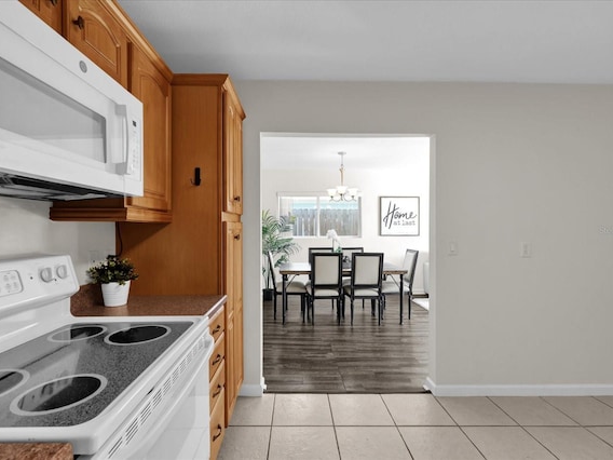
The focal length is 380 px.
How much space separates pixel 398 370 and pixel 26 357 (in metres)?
2.87

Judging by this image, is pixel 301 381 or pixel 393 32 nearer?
pixel 393 32

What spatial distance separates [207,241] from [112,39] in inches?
41.5

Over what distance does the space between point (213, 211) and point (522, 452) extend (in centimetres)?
222

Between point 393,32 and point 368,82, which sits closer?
point 393,32

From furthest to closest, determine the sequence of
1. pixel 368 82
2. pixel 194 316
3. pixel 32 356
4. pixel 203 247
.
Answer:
1. pixel 368 82
2. pixel 203 247
3. pixel 194 316
4. pixel 32 356

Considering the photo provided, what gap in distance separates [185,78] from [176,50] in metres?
0.42

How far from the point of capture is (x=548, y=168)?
2.92m

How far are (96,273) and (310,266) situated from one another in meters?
3.62

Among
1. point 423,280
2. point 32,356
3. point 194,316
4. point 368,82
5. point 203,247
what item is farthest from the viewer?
point 423,280

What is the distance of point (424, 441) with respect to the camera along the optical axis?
227 cm

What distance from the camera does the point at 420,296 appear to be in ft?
22.3

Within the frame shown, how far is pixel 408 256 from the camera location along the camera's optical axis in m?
5.76

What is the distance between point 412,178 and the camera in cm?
715

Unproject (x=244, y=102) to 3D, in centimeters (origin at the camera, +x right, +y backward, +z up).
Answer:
(-47, -283, 97)

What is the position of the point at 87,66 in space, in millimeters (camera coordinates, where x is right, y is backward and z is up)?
(-659, -1112, 492)

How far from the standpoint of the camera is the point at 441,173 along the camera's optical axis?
2.87 meters

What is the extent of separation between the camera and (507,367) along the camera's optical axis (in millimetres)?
2919

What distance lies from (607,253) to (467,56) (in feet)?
6.14

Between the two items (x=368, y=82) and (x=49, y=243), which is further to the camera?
(x=368, y=82)

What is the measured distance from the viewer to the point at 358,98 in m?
2.86

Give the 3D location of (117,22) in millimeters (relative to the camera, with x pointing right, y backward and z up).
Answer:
(-758, -1478, 830)

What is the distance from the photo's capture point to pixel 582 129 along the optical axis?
293cm
